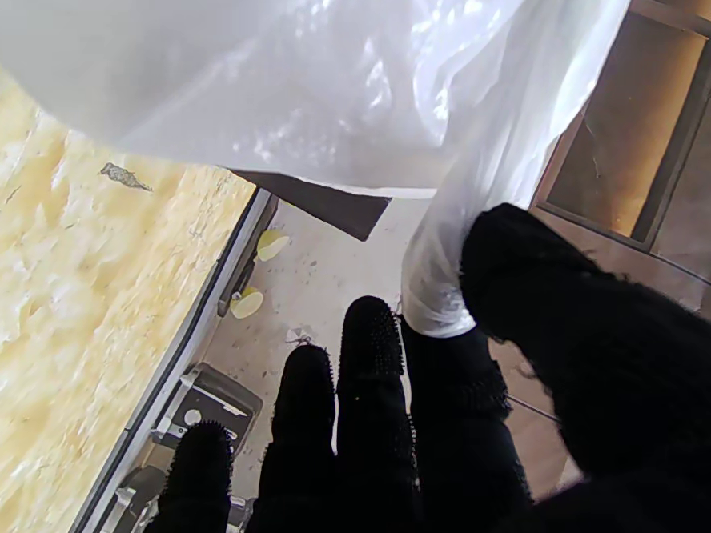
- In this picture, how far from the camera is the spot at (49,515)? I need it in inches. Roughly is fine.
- It's about 17 in away.
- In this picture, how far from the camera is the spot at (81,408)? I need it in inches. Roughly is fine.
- It's about 15 in away.
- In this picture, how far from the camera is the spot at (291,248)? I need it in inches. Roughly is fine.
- It's about 23 in away.
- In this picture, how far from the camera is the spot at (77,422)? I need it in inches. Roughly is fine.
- It's about 15 in away.
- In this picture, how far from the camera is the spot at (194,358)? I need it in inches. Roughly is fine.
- It's about 23 in away.
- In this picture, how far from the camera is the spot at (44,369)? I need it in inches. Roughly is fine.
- It's about 12 in away.
